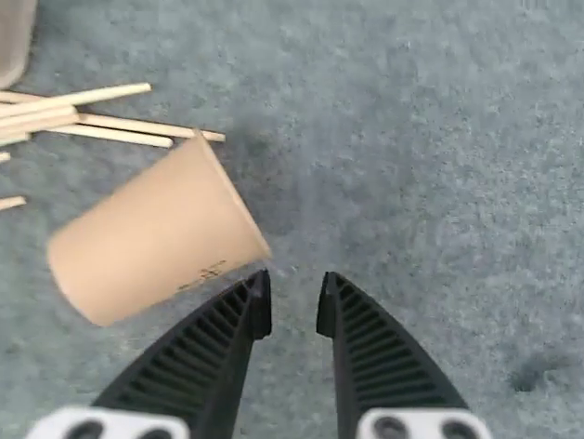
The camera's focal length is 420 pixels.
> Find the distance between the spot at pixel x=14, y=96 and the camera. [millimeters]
236 millimeters.
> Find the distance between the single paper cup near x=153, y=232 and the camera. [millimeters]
184 millimeters.
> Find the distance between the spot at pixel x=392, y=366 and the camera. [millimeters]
92 millimeters.
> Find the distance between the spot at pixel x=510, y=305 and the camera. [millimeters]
279 millimeters.
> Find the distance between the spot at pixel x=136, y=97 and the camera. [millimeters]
253 millimeters.
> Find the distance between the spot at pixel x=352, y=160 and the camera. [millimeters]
272 millimeters.
